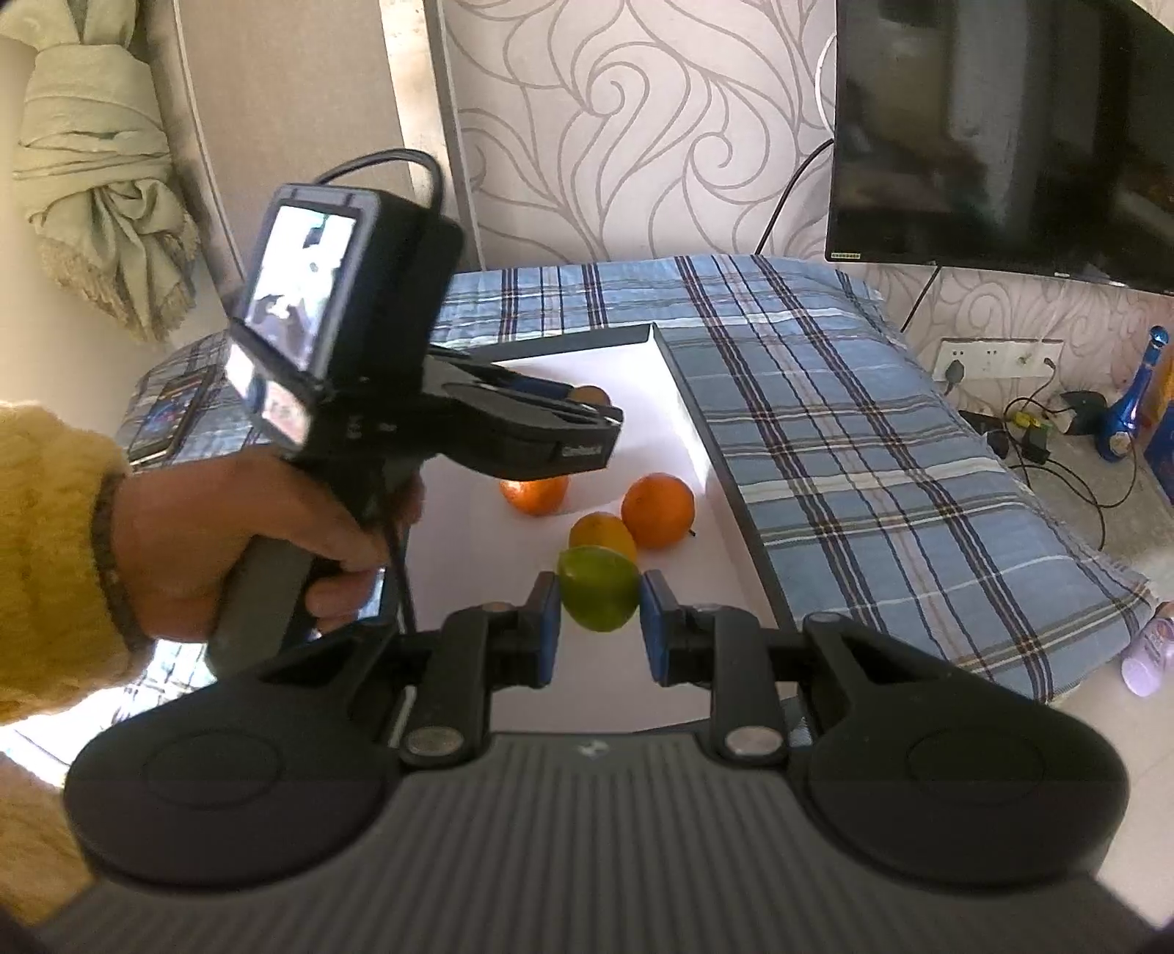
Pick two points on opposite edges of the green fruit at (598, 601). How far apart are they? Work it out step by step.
Actual size ≈ 2.3 cm
Opposite edges: (598, 547), (598, 631)
Size in pixels = 631 − 547 = 84 px
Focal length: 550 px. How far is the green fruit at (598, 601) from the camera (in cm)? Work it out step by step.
Distance = focal length × actual size / size in pixels = 550 × 2.3 / 84 = 15.1 cm
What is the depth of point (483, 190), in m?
0.652
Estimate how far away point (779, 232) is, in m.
0.699
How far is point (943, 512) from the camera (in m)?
0.291
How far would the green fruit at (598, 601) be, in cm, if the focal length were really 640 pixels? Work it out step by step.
Distance = focal length × actual size / size in pixels = 640 × 2.3 / 84 = 17.5 cm
